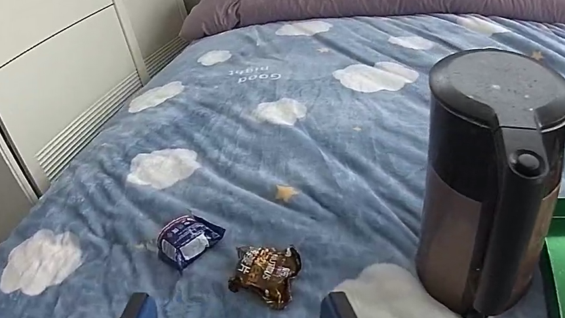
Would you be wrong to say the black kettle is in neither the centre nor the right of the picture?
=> yes
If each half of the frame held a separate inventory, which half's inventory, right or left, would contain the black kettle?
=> right
